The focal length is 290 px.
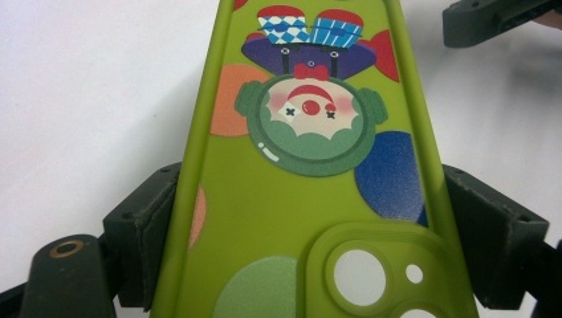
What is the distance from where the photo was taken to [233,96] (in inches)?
3.30

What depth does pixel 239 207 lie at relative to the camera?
2.66 inches

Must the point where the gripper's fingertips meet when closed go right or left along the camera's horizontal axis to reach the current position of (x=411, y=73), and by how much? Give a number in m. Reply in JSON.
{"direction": "right", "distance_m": 0.032}

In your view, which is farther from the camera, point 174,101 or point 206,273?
point 174,101

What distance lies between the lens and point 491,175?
0.195 meters

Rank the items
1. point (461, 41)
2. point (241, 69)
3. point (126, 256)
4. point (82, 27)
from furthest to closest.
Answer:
point (82, 27) > point (461, 41) > point (241, 69) > point (126, 256)

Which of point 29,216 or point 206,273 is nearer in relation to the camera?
point 206,273

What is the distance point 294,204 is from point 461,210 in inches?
1.59

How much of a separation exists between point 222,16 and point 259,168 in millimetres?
61

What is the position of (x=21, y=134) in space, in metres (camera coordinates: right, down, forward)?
(-0.147, -0.014, 0.161)

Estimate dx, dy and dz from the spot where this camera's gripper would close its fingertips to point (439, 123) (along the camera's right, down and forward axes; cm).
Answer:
(10.6, -3.3, 9.6)

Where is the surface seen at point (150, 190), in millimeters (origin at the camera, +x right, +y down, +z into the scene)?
(-31, 7, 68)

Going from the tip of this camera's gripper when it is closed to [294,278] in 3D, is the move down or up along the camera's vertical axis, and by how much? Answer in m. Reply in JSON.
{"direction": "down", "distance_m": 0.018}

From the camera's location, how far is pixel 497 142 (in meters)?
0.209

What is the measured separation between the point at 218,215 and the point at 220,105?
1.27 inches

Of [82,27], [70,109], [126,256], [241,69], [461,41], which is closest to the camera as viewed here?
[126,256]

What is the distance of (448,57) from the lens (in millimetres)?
244

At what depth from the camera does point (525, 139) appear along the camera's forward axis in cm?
21.4

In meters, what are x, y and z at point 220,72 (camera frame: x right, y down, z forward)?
(-0.019, -0.027, 0.088)

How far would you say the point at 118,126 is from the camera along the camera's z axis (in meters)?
0.172

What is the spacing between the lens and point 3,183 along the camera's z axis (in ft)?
0.486

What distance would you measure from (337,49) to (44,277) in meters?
0.096

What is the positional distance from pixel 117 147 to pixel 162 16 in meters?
0.115

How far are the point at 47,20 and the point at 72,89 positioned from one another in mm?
68

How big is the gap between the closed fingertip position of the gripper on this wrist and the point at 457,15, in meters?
0.102

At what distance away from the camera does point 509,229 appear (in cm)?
5.6
